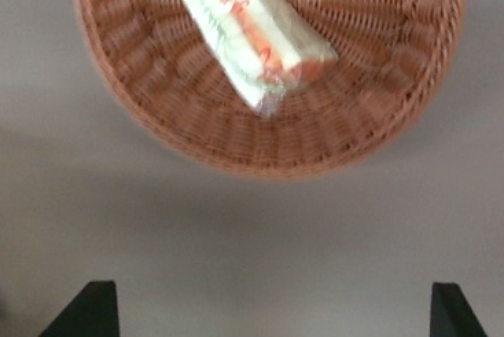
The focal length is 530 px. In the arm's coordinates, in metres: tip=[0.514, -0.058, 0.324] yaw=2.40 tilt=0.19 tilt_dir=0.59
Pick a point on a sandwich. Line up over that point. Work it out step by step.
Sandwich: pixel (245, 29)
Going straight down, the gripper lands at: (313, 81)
Error right in the image ≈ -0.045 m
Error up in the image ≈ 0.039 m
Image right, in the arm's axes = (cos(yaw), sin(yaw)) = (cos(2.40), sin(2.40)) = (-0.737, 0.675)
Image up, in the arm's axes = (-sin(yaw), cos(yaw)) = (-0.675, -0.737)
Move = error right × image right + error up × image up = -0.045 × (-0.737, 0.675) + 0.039 × (-0.675, -0.737) = (0.007, -0.059) m
Goal = tip + move = (0.514, -0.058) + (0.007, -0.059) = (0.521, -0.117) m
Distance to move = √(0.007² + (-0.059)²) = 0.059 m
Already lined up (within 0.02 m)? 0.059 ≥ 0.02, so no
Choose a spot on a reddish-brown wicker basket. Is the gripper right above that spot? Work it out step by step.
Reddish-brown wicker basket: pixel (397, 58)
Going straight down, the gripper lands at: (313, 81)
Error right in the image ≈ 0.066 m
Error up in the image ≈ -0.002 m
Image right, in the arm's axes = (cos(yaw), sin(yaw)) = (cos(2.40), sin(2.40)) = (-0.737, 0.675)
Image up, in the arm's axes = (-sin(yaw), cos(yaw)) = (-0.675, -0.737)
Move = error right × image right + error up × image up = 0.066 × (-0.737, 0.675) + (-0.002) × (-0.675, -0.737) = (-0.047, 0.046) m
Goal = tip + move = (0.514, -0.058) + (-0.047, 0.046) = (0.467, -0.012) m
Distance to move = √((-0.047)² + 0.046²) = 0.066 m
Lined up (within 0.02 m)? 0.066 ≥ 0.02, so no
